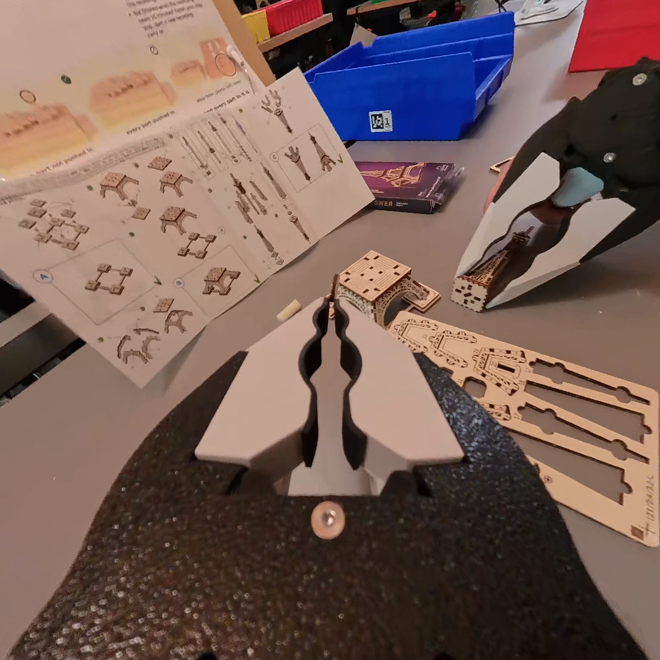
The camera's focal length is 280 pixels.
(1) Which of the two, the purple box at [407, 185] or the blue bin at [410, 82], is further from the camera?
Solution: The blue bin.
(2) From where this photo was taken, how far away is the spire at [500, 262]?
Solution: 23.6 centimetres.
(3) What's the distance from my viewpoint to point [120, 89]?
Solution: 25.5 centimetres.
